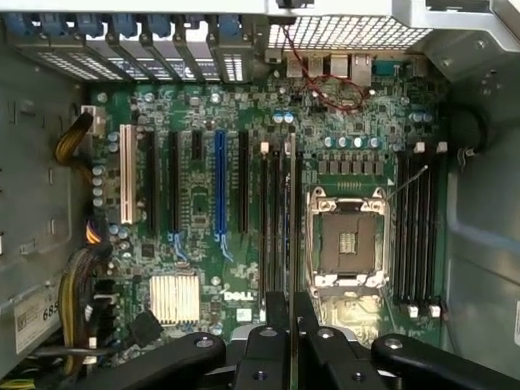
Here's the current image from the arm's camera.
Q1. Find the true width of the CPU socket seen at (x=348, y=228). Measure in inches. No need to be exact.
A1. 3in

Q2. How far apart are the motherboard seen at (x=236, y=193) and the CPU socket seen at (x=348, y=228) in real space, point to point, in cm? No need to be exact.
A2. 11cm

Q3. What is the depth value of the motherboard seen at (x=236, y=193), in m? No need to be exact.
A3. 0.36m

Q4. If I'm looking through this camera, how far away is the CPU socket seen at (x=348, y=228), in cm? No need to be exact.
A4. 36cm

